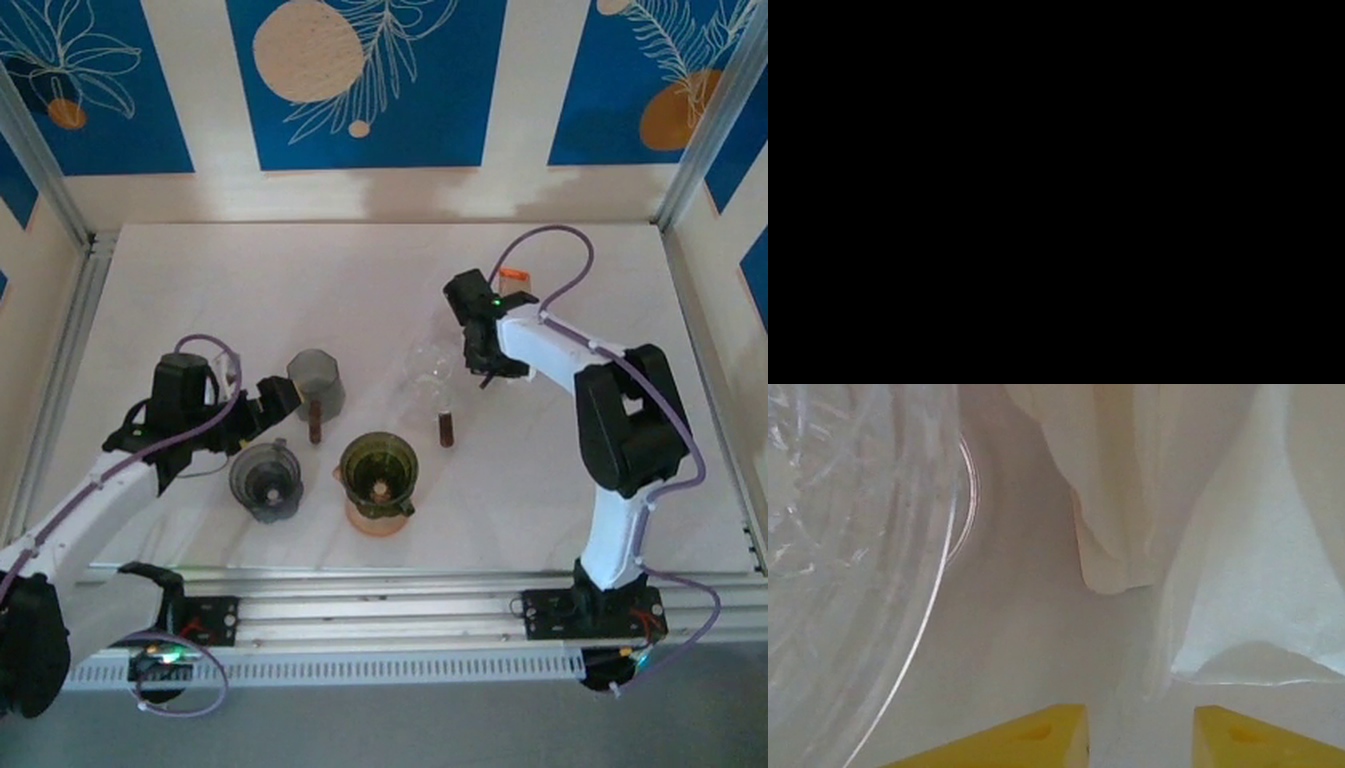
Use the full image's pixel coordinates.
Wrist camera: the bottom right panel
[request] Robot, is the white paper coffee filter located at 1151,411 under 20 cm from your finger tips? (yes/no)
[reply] Yes
